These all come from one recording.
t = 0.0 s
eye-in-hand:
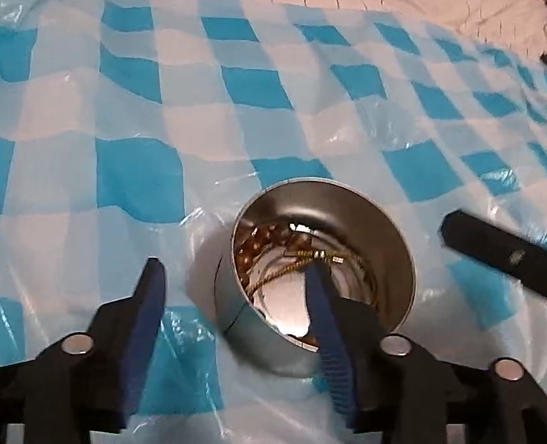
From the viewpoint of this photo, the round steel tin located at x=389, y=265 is 216 mm away.
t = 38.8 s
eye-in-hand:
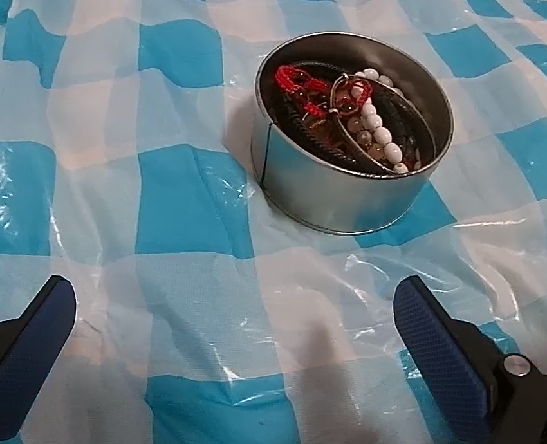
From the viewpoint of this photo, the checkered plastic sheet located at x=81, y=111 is 190 mm away.
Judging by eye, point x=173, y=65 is 214 mm from the camera.
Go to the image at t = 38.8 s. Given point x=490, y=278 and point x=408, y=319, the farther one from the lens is point x=490, y=278.
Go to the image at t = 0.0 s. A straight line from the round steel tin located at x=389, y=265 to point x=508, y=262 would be 78 mm long.
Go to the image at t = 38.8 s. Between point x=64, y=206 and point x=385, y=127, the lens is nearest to point x=64, y=206.
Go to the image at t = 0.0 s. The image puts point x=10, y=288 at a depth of 157 mm.
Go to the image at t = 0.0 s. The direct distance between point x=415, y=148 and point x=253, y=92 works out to 145 mm.
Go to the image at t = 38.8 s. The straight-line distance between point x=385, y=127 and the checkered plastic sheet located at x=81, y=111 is 162 mm.
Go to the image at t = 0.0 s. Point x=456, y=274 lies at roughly 250 mm from the camera.
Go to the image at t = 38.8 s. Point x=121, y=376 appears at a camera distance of 139 mm.
